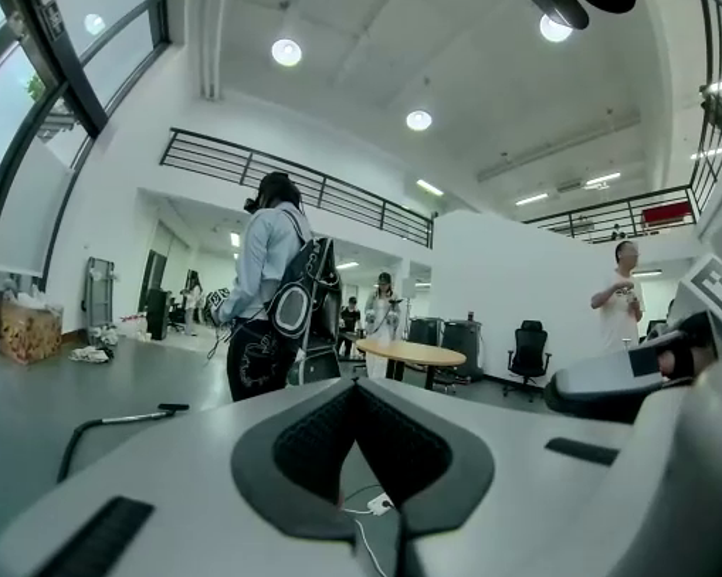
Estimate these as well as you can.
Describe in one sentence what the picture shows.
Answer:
A wide-angle view from a gripper shows several people in a large white room, including one in a light blue shirt wearing a dark backpack, with a table and an office chair further back.
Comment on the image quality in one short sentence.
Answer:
The image is somewhat soft and grainy, with strong fisheye distortion.
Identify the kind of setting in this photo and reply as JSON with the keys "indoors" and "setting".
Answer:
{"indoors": true, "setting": "large open room with white walls and a railed upper level"}
What's the camera's distance to the round table at pixel (413, 357)? No need to be exact.
Answer:
About 1.5 metres
So how far away from us is point (342, 98) in this picture? No need to be exact.
Answer:
About 3.7 metres
